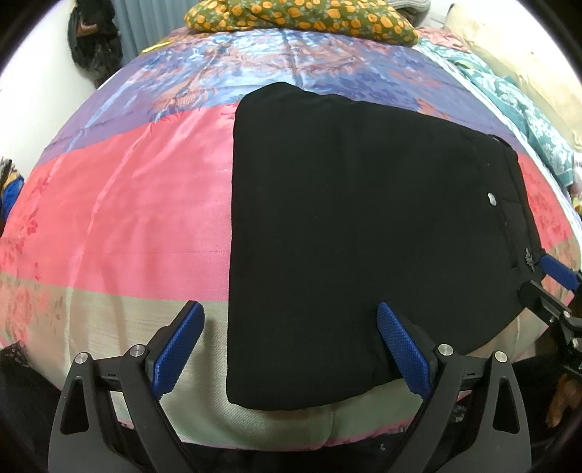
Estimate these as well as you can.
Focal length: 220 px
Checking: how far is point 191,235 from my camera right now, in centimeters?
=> 15.5 cm
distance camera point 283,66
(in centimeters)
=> 34.1 cm
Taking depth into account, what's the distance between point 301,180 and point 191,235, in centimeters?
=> 8.8 cm
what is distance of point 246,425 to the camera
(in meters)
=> 0.099 m
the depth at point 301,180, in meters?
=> 0.141 m
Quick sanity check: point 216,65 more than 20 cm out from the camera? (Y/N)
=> Y
